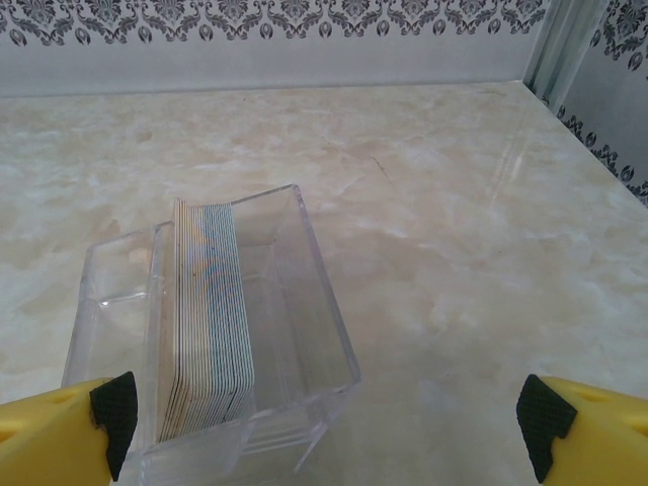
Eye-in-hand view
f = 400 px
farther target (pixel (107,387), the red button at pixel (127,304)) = Not in this picture
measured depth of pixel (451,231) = 26 cm
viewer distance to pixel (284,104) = 38 cm
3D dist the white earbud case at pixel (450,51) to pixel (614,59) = White earbud case not found
